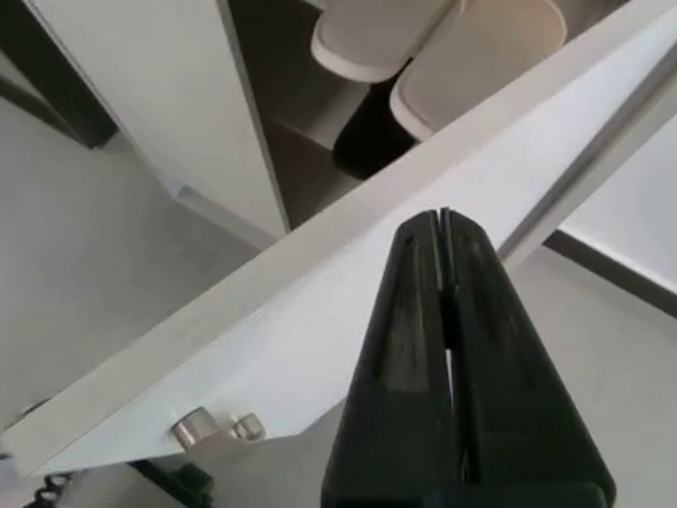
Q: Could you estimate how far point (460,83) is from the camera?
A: Close to 41.4cm.
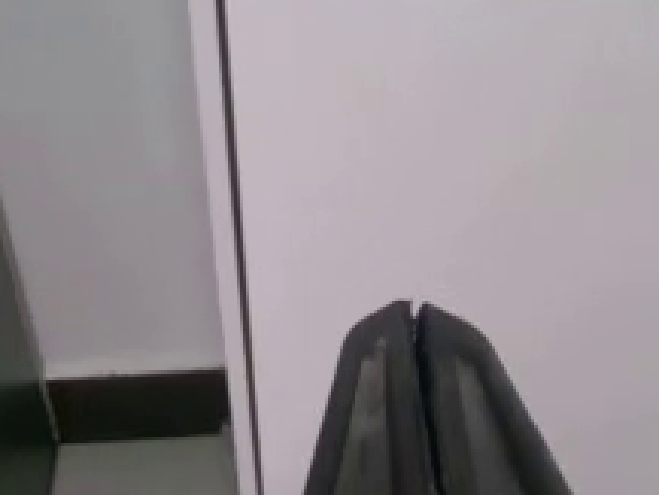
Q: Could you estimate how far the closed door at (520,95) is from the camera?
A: Close to 45.3cm.
